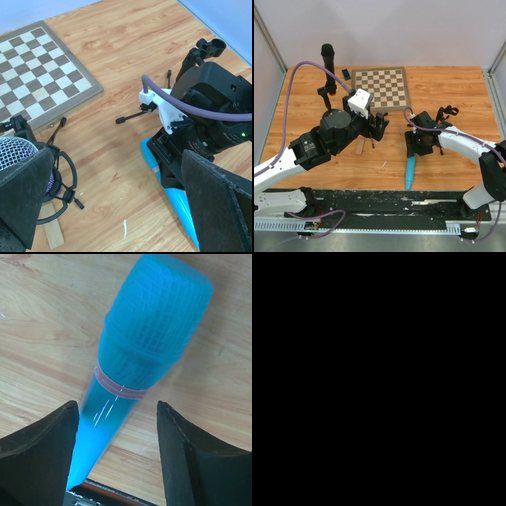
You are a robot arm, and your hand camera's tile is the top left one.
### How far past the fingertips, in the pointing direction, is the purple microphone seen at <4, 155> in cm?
About 1.0 cm.

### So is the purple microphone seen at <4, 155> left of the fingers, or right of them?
Left.

